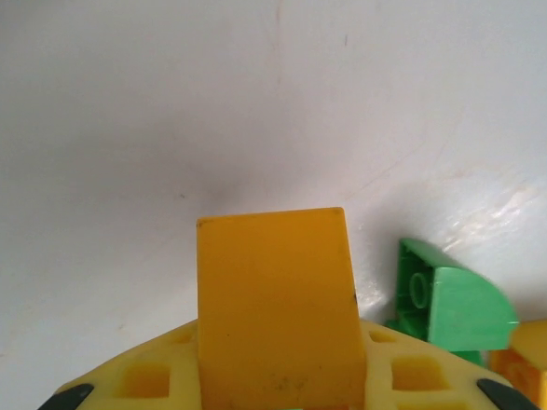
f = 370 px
Give the pixel coordinates of an orange brick. If something is missing from the image, reply 'not visible'.
(278, 310)
